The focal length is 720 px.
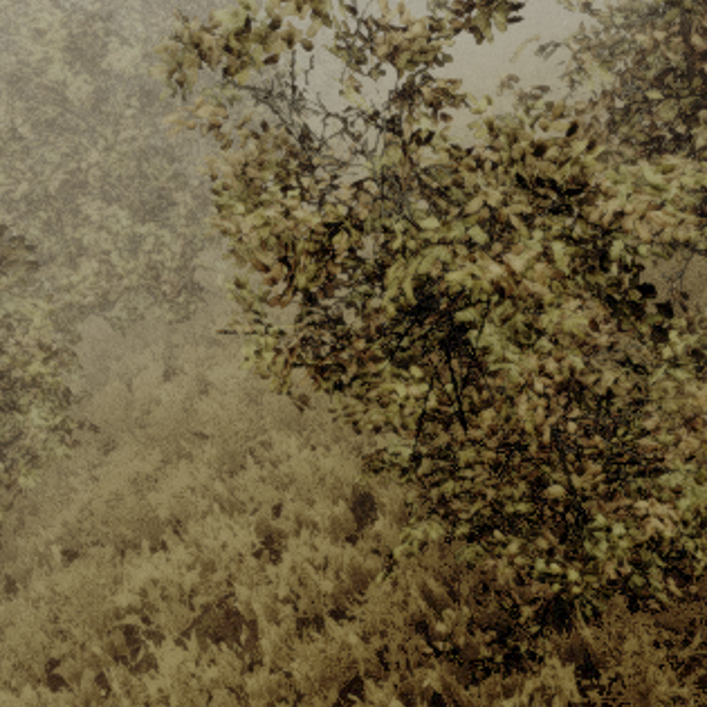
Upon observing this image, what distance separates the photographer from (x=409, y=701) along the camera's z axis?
4.54 metres

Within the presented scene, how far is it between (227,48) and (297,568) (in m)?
3.96

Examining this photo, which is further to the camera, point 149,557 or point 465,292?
point 149,557

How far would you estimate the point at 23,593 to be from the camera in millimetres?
5910

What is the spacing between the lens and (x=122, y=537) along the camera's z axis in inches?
249

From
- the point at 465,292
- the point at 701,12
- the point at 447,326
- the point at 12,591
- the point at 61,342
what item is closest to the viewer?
the point at 465,292

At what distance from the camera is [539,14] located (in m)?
23.4

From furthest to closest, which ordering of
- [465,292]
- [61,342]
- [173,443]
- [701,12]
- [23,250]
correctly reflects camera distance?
1. [61,342]
2. [173,443]
3. [23,250]
4. [701,12]
5. [465,292]

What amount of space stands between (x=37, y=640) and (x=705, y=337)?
16.5 feet

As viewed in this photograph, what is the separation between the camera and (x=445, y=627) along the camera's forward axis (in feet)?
12.5

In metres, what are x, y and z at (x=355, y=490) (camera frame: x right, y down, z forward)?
(-0.01, 1.10, 6.26)

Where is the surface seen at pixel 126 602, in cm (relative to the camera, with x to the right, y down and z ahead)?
(-163, 171, 528)

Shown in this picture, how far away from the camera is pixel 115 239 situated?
25.9 ft

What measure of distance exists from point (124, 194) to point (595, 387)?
648cm

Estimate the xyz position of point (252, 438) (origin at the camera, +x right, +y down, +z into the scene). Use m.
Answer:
(-1.02, 0.78, 7.16)

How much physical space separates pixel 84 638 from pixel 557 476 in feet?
12.5

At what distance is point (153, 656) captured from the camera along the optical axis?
5.43 m

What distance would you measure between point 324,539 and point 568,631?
1800 mm

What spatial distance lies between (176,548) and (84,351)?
14.1ft

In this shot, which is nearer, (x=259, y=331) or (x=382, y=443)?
(x=259, y=331)

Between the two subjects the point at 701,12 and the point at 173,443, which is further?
the point at 173,443

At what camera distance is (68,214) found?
26.6 feet

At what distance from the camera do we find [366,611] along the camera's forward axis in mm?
4932
